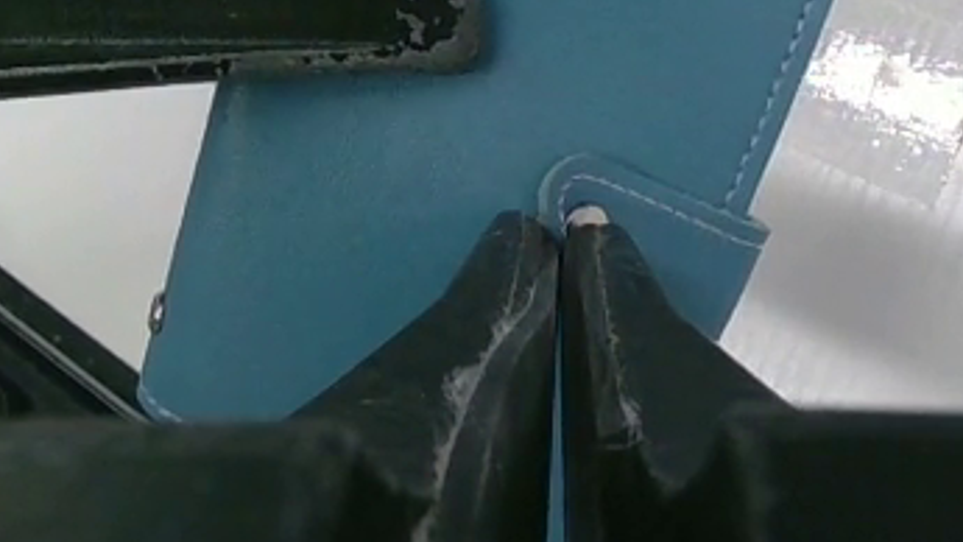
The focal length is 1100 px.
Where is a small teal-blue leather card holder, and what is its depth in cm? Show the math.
Location: (657, 1)
Edges: (231, 81), (762, 236)
Size in the image = √((762 - 231)² + (236 - 81)²) = 553 px
Physical size ≈ 7.3 cm
Depth = focal length × physical size / size in the image = 1100 × 7.3 / 553 = 14.5 cm
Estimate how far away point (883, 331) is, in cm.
29.3
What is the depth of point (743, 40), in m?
0.14
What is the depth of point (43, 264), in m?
0.40
